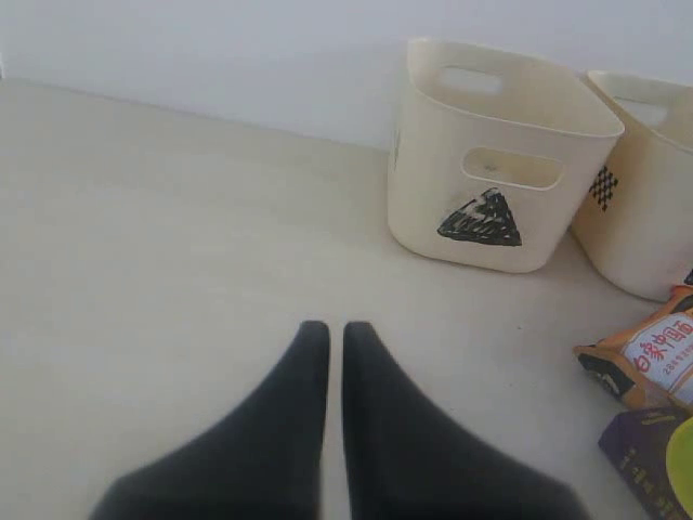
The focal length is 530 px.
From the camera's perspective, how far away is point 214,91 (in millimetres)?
678

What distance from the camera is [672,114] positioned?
643 millimetres

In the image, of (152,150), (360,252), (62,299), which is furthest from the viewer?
(152,150)

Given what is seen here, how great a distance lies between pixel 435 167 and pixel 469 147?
0.105 feet

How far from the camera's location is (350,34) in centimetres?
62.9

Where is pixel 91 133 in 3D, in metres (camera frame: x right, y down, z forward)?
(-0.280, -0.113, 0.596)

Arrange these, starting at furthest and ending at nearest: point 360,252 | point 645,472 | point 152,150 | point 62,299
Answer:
point 152,150 > point 360,252 > point 62,299 > point 645,472

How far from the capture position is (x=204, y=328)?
1.219 ft

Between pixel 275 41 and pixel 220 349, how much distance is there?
41.8 cm

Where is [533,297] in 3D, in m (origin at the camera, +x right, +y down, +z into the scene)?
(0.165, 0.054, 0.468)

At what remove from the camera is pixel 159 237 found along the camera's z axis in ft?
1.484

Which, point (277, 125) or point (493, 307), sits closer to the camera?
point (493, 307)

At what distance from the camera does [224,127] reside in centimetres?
66.9

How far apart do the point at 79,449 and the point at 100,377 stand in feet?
0.159

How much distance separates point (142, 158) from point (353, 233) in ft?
0.797

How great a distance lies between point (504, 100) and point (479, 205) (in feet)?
0.837

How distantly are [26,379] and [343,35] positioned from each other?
48.6 centimetres

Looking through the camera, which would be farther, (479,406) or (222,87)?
(222,87)

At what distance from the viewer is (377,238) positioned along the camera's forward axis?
0.507m

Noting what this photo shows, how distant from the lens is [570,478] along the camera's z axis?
1.045 ft

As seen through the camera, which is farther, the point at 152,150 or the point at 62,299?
the point at 152,150

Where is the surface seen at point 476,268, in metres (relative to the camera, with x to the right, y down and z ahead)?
(0.122, 0.030, 0.493)

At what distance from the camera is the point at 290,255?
1.515 feet
